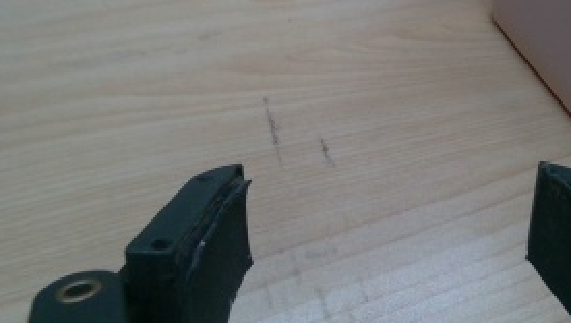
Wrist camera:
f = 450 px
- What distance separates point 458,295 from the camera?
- 16.5 centimeters
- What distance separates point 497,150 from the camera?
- 20.1 centimeters
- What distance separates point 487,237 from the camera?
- 17.7 centimeters
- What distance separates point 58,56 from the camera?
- 25.5 centimeters
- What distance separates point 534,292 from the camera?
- 16.2 centimeters
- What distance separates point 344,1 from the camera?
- 26.8 centimeters
